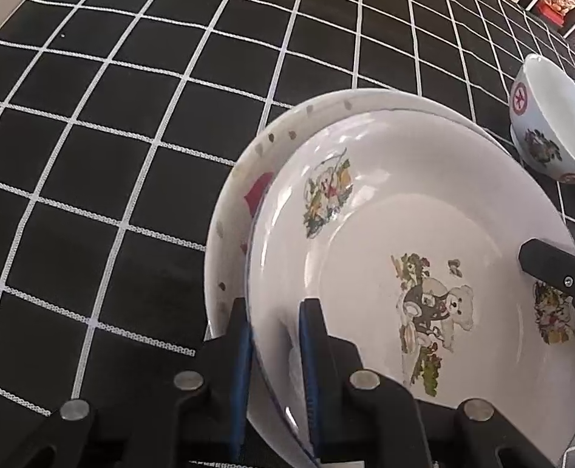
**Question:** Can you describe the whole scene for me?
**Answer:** White dishes with colorful printed designs are on a black surface with a white grid pattern. A dish with a teddy bear picture overlaps another one with a patterned rim, and part of a white cup or small bowl shows at the upper right. Black gripper parts reach in from the bottom and right edges.

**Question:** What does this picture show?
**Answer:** It shows a close view of a black gripper at some decorated white dishes on a black and white grid-patterned surface.

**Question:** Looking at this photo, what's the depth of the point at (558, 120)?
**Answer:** Close to 252 mm.

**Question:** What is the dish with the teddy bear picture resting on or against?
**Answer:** Another white dish with a patterned rim

